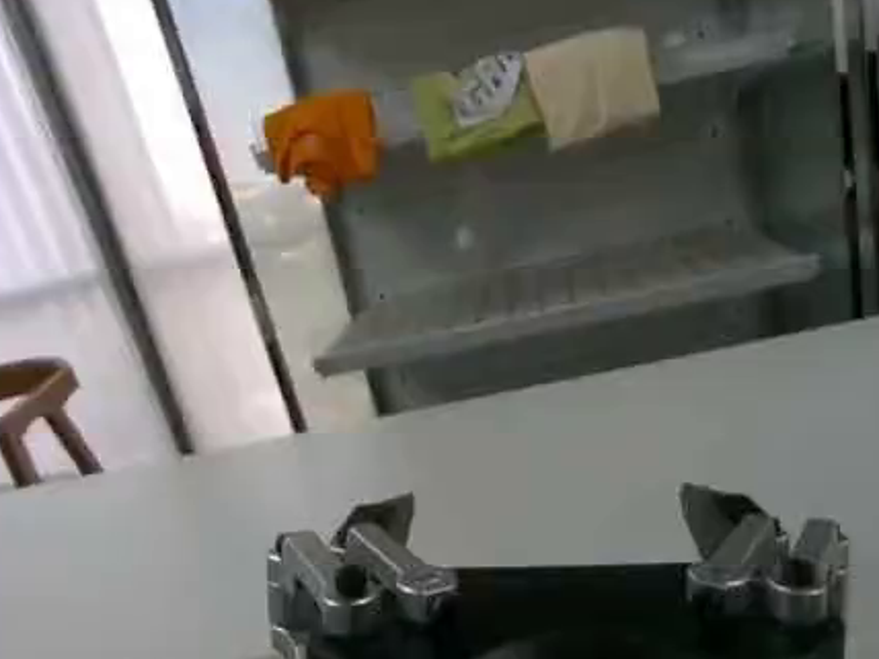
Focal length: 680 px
Operator: Wider than 50 centimeters? I mean the fabric at (590, 70).
Robot: No.
Operator: Please report the distance between the lens and the fabric at (590, 70). Tell me briefly.
Robot: It's roughly 108.0 centimeters from the lens.
